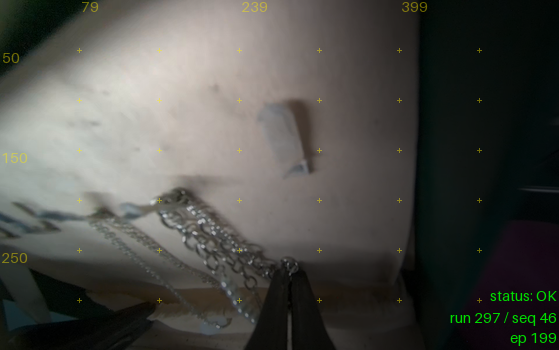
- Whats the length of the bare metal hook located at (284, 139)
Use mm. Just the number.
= 21
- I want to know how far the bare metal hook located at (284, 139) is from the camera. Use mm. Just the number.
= 51
